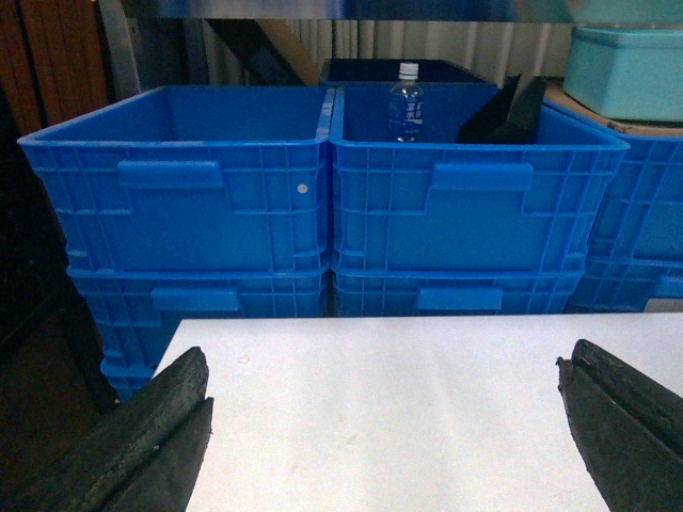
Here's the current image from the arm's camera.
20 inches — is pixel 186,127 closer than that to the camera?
No
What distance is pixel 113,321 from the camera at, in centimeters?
Approximately 54.4 centimeters
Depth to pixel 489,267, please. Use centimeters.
Approximately 51.4 centimeters
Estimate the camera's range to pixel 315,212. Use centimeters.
Approximately 47.2 centimeters
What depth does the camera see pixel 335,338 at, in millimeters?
Approximately 490 millimeters
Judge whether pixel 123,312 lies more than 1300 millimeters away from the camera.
No
